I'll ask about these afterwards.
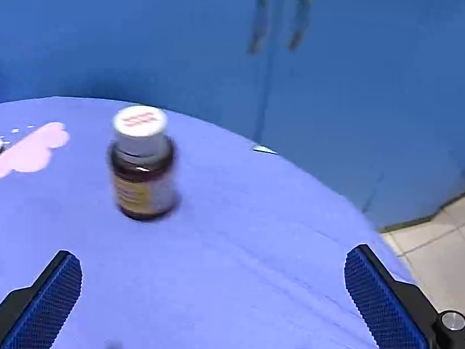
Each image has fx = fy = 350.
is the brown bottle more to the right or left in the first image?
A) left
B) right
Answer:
A)
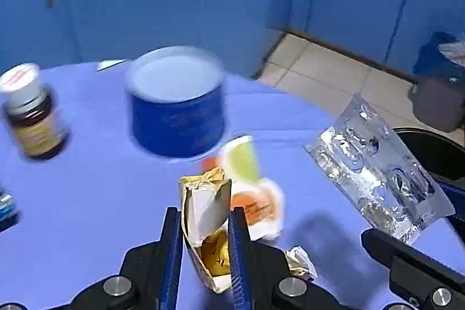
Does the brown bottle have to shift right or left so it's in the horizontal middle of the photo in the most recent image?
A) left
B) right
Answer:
B)
